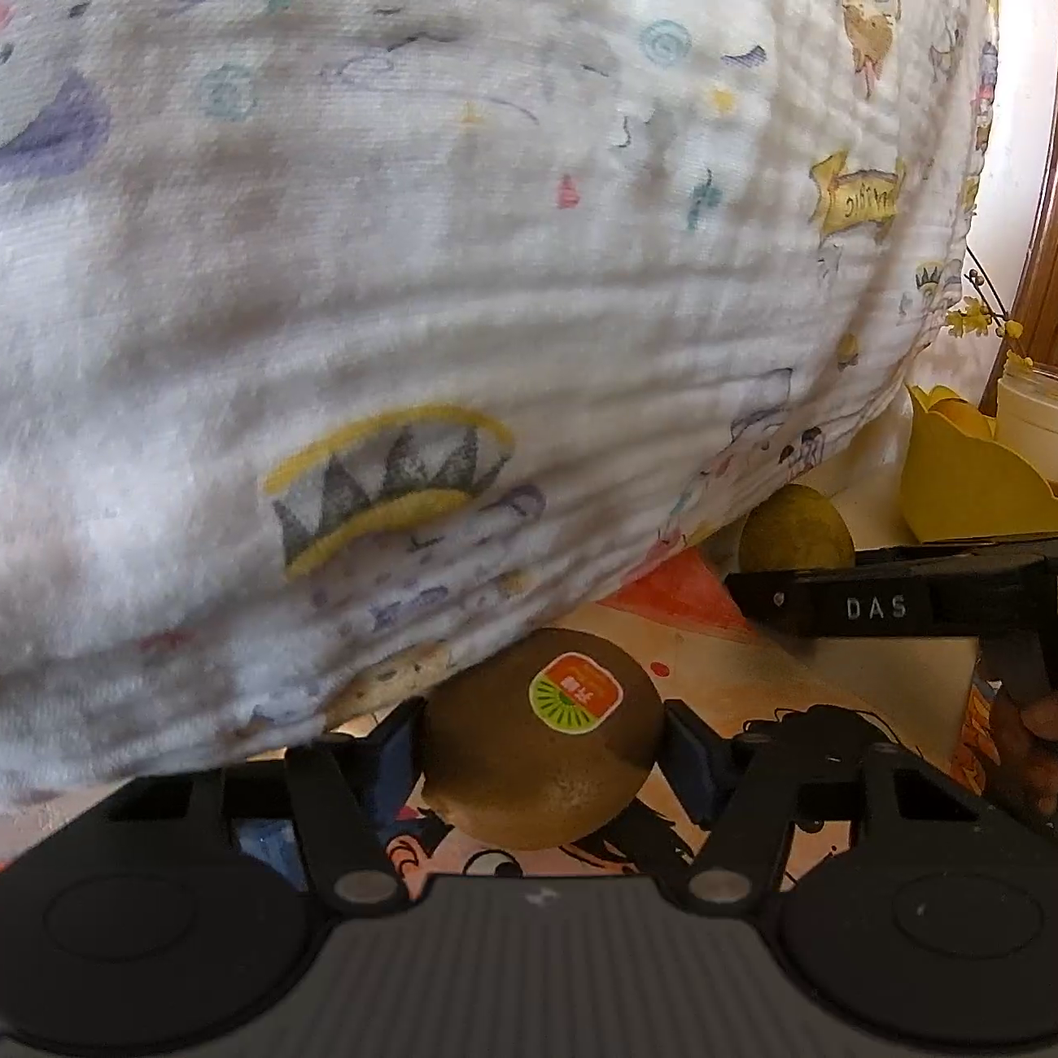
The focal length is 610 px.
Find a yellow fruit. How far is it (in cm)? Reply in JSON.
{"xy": [793, 531], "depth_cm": 24.2}
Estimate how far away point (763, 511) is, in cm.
25.4
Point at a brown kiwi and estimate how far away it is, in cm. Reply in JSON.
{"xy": [513, 776], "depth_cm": 11.6}
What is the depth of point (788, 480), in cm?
24.3
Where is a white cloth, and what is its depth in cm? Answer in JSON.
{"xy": [314, 347], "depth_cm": 5.7}
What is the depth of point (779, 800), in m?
0.079
